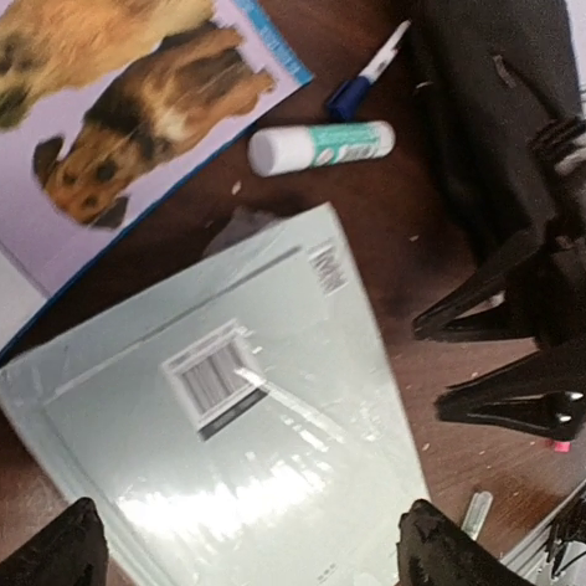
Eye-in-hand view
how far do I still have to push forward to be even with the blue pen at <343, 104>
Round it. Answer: 16 cm
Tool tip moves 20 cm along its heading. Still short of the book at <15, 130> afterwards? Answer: no
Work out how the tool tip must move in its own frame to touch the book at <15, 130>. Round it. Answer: 8 cm to the left, then 9 cm up, then 7 cm forward
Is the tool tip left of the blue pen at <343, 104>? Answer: yes
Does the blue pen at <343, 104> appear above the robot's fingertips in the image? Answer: yes
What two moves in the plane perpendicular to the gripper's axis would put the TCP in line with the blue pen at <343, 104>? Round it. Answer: 5 cm to the right, then 10 cm up
